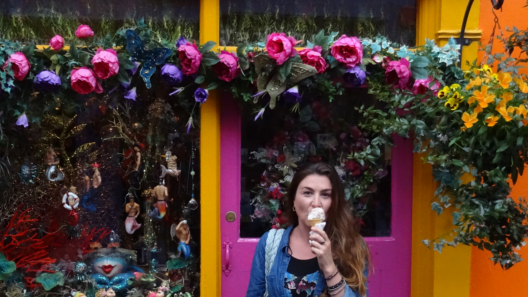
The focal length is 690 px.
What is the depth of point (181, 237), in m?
3.658
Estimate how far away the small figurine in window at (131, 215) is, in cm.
366.6
